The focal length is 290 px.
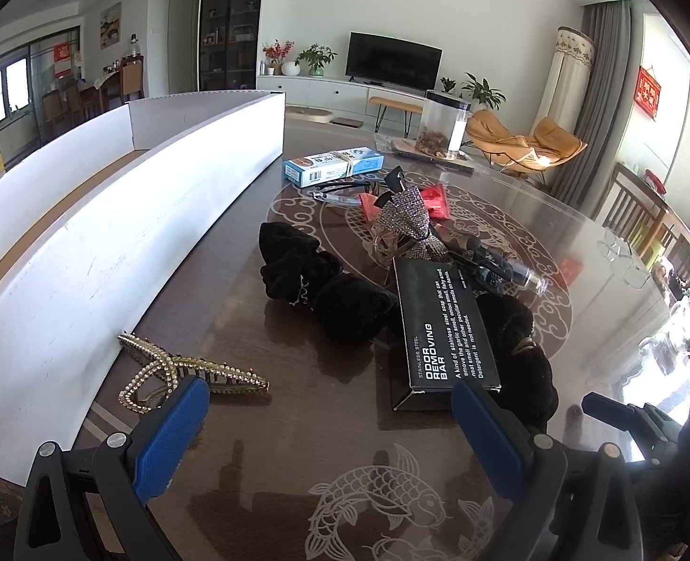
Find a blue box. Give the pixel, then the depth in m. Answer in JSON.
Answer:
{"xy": [335, 166], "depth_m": 0.352}

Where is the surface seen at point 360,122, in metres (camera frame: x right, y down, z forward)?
(0.169, -1.523, 2.512)

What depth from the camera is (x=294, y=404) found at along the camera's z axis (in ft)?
0.515

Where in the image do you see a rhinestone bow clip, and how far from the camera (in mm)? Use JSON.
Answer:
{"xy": [406, 218], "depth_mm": 220}

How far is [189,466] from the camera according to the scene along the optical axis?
0.385ft

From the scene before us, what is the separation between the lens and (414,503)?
0.122 meters

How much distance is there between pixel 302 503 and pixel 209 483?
2.01 inches

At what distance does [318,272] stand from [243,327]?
6.5cm

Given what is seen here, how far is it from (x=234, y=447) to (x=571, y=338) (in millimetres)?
311

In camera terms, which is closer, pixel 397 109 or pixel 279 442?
pixel 279 442

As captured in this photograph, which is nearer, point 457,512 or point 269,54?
point 457,512

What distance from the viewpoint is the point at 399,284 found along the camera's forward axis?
0.618 ft

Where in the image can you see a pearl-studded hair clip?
(183,369)

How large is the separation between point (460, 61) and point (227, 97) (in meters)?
2.824

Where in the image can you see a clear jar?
(443,126)

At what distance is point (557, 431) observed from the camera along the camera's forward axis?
0.515ft

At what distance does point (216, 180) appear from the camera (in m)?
0.249

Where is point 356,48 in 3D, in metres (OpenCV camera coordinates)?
(0.160, -2.291, 2.209)

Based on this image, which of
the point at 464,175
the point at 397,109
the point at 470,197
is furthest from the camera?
the point at 397,109

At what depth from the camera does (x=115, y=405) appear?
0.128m

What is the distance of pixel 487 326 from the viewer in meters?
0.179

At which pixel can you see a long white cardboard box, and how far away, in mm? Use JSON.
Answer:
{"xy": [98, 232], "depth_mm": 118}
